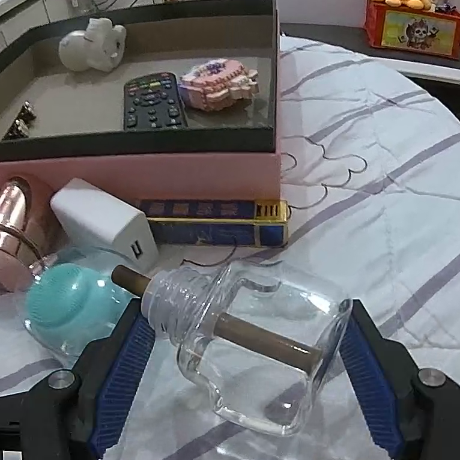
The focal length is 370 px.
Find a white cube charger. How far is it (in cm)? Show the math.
Position in the image: (94, 218)
Edge pixels: (94, 248), (120, 199)
Size in the image = √((120 - 94)² + (248 - 199)²) = 55 px
True size ≈ 2.6 cm
Depth = focal length · true size / size in the image = 370 · 2.6 / 55 = 17.5 cm
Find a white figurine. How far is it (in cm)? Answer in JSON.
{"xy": [94, 48], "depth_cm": 30.8}
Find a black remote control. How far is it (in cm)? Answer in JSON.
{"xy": [151, 99], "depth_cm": 25.9}
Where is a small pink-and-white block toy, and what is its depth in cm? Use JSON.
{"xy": [218, 83], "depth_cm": 24.8}
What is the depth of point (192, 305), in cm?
10.4
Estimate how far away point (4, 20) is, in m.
0.849
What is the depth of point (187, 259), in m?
0.185
